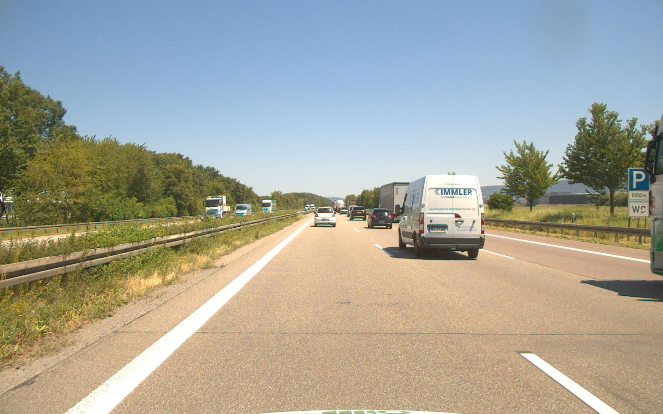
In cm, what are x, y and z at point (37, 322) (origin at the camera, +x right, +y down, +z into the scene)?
(-355, 134, 661)

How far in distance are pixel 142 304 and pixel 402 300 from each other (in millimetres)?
4139

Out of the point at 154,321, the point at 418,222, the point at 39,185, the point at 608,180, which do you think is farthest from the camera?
the point at 39,185

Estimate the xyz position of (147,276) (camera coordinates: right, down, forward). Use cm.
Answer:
(-376, 139, 1110)

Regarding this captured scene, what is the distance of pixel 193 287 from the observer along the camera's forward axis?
1032 centimetres

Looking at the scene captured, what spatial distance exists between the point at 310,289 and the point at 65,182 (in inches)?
2380

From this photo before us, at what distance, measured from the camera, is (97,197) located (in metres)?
64.6

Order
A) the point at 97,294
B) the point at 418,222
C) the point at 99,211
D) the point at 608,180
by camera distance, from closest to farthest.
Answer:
the point at 97,294 → the point at 418,222 → the point at 608,180 → the point at 99,211

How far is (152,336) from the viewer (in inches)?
249

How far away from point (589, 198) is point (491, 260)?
27.9 meters

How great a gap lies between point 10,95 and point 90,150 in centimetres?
981

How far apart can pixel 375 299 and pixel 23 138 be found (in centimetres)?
6720

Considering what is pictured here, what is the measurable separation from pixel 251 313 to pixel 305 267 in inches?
227

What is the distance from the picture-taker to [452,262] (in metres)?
15.4

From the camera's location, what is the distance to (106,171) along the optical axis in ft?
234

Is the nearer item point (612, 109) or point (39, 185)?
point (612, 109)

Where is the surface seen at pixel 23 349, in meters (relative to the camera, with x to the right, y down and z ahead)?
(-3.31, 1.47, 5.88)

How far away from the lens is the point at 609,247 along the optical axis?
850 inches

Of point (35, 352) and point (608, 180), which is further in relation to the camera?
point (608, 180)

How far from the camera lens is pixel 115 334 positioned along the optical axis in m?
6.48

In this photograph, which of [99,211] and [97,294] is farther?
[99,211]

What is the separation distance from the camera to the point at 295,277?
39.3 feet

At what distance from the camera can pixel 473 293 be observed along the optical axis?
9786 millimetres
